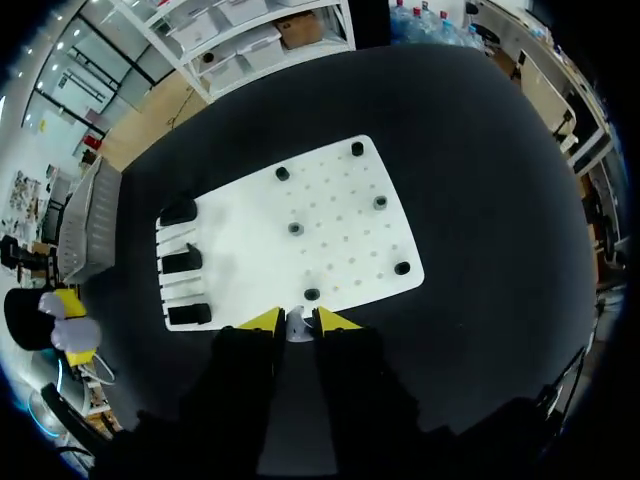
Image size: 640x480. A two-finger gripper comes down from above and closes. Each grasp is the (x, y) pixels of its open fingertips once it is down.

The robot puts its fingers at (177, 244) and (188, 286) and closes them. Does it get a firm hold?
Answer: Yes

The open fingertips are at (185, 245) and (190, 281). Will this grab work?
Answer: Yes

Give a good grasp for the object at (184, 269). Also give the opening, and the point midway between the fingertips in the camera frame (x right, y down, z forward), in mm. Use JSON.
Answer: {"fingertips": [[185, 247], [189, 279]], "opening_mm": 37, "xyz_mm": [-137, 34, 212]}

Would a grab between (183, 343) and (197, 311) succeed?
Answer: No

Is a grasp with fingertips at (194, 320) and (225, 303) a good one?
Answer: No

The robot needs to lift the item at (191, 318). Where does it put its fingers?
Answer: [[191, 294], [198, 332]]

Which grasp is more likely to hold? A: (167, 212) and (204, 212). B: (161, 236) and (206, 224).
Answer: A

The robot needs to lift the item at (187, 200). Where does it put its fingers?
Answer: [[186, 190], [195, 238]]

